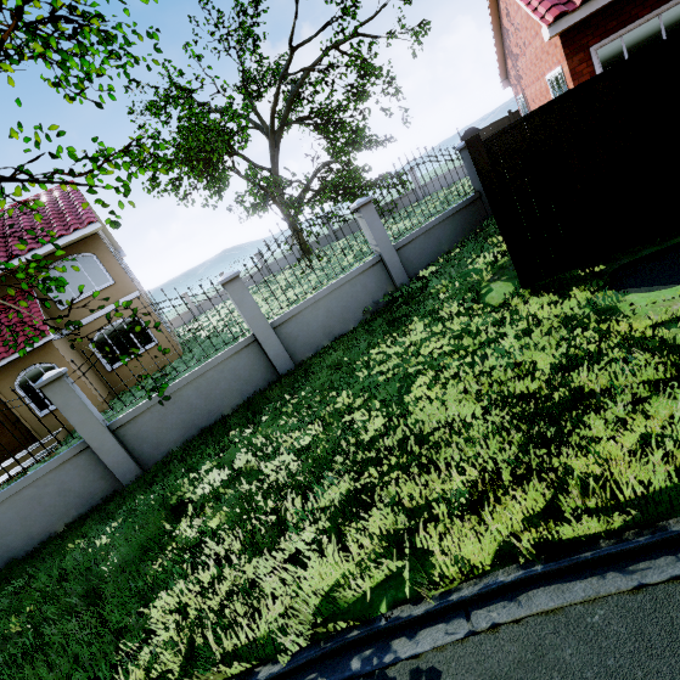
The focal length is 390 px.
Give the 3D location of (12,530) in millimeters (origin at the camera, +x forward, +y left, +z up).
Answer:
(7196, 5865, -3422)

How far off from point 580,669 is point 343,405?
424 cm

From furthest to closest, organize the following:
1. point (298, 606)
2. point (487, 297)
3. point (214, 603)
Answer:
point (487, 297)
point (214, 603)
point (298, 606)

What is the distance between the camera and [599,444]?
10.2ft

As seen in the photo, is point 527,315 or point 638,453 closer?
point 638,453

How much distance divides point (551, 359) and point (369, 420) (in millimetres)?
2409

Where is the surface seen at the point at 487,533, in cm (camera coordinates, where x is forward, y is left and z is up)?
(302, -114, -149)

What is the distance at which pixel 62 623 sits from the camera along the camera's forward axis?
4.84 m

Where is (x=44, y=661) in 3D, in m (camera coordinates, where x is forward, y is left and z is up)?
(4.13, 3.02, -3.29)

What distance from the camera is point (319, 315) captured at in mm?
9190

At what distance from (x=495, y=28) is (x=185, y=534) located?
62.8ft

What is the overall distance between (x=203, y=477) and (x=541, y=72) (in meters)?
14.2

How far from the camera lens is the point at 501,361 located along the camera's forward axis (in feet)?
16.4

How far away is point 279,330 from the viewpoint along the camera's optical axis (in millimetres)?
8834

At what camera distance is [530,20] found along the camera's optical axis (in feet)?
34.5

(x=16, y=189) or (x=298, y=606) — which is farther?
(x=16, y=189)

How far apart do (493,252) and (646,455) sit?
6.31 m

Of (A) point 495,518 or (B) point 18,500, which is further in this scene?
(B) point 18,500

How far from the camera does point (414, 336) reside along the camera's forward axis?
716 cm

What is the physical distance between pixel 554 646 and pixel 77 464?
811cm

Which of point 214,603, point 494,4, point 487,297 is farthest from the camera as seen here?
point 494,4

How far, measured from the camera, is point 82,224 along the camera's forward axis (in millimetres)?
15357

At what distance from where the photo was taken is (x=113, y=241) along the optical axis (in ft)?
78.8
